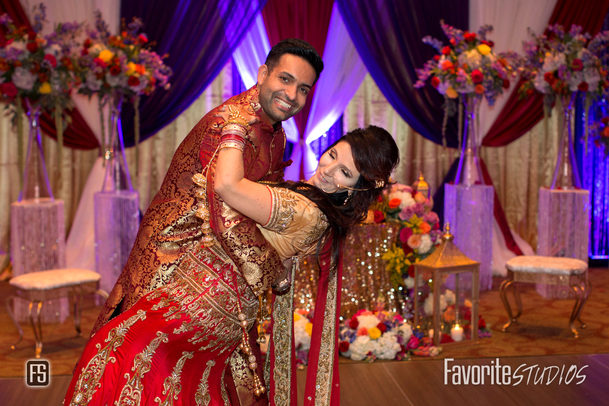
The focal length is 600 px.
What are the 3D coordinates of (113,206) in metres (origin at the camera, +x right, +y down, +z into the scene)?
(-1.67, 0.03, 5.22)

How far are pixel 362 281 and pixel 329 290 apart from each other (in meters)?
2.14

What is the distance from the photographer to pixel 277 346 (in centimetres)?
242

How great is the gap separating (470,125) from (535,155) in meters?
1.54

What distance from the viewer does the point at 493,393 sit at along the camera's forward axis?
339 centimetres

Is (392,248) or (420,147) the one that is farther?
(420,147)

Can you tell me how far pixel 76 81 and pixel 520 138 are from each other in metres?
4.86

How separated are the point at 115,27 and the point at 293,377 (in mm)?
5086

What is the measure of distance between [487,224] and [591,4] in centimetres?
295

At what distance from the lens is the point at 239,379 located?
2377mm

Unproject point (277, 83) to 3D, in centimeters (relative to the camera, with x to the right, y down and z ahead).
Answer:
(-9, -42, 211)

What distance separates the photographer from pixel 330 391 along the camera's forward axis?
90.4 inches

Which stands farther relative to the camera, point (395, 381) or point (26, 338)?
point (26, 338)

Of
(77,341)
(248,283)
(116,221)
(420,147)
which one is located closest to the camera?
(248,283)

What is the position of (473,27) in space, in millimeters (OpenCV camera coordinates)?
(1905, -1973, 6723)

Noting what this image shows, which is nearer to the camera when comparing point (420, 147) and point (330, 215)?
point (330, 215)

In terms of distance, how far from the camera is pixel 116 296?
217 centimetres

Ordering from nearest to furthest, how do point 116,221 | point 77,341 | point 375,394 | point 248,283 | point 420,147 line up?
1. point 248,283
2. point 375,394
3. point 77,341
4. point 116,221
5. point 420,147

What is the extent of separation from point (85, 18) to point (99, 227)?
2496 mm

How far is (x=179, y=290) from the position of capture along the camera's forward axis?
6.57 feet

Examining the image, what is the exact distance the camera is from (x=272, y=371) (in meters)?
2.43

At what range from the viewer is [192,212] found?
2061mm

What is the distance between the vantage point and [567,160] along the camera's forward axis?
5488 mm
